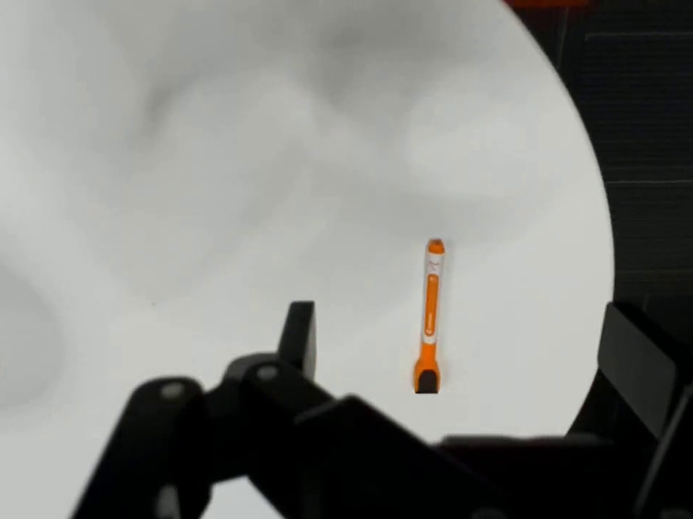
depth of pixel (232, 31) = 0.285 metres
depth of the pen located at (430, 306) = 0.361 metres
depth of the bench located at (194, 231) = 0.340 metres
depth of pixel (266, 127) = 0.309 metres
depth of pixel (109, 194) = 0.329 metres
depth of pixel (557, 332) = 0.379 metres
